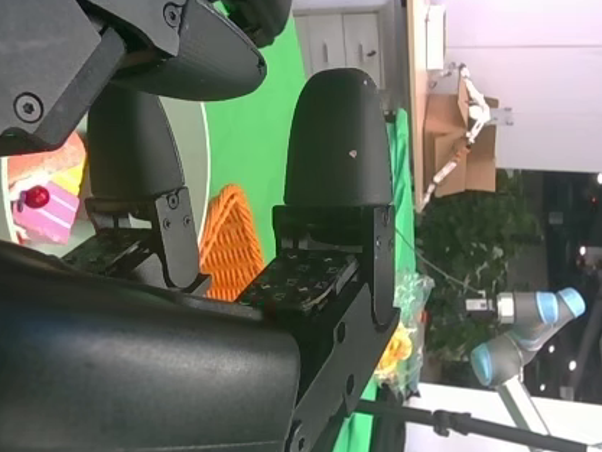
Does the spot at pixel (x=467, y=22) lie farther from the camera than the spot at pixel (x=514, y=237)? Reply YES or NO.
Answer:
NO
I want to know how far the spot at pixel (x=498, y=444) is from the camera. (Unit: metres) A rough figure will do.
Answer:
~1.9 meters
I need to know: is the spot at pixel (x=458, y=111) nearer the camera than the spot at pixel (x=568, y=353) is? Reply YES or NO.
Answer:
YES
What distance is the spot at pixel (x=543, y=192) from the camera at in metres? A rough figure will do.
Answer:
~5.3 meters
